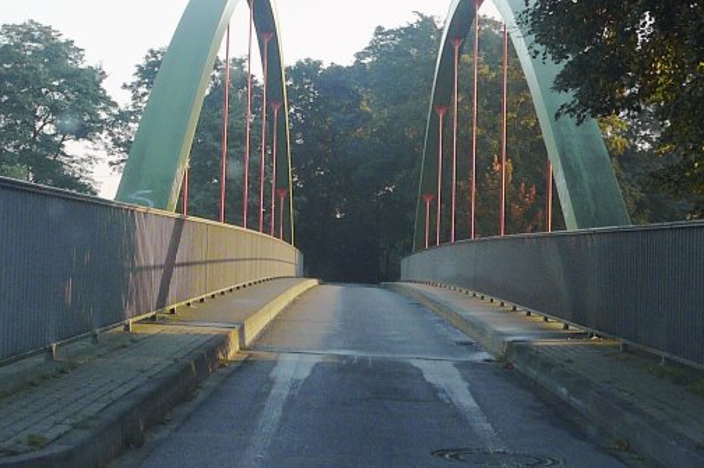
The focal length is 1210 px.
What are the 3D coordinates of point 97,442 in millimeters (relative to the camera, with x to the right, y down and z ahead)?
(-1392, 1136, 6665)

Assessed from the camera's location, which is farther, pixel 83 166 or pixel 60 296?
pixel 83 166

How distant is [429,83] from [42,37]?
27.6 metres

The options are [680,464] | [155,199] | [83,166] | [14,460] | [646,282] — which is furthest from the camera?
[83,166]

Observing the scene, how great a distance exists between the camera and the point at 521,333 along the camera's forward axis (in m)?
15.5

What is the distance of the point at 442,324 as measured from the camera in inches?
839

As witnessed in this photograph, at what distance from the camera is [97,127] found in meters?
60.3

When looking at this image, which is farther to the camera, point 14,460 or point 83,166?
point 83,166

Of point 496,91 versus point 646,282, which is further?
point 496,91

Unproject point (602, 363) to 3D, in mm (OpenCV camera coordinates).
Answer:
(2403, 1243, 11618)

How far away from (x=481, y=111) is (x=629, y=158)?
795cm

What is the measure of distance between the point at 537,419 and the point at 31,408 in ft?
12.3

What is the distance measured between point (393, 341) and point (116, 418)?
9625 millimetres

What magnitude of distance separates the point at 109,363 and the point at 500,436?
12.2ft

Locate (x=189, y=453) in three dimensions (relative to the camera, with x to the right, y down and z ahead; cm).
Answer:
(-96, 130, 723)

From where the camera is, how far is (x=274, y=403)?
9.60 m

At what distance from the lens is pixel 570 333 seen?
51.1 ft

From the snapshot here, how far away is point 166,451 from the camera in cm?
729

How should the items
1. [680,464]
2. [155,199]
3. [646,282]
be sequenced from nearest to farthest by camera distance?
[680,464] < [646,282] < [155,199]

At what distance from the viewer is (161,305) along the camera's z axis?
16.3m

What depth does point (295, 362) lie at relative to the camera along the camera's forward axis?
43.1ft

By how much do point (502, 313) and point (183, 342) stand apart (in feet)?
30.8

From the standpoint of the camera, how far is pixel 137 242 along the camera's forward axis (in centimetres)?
1417
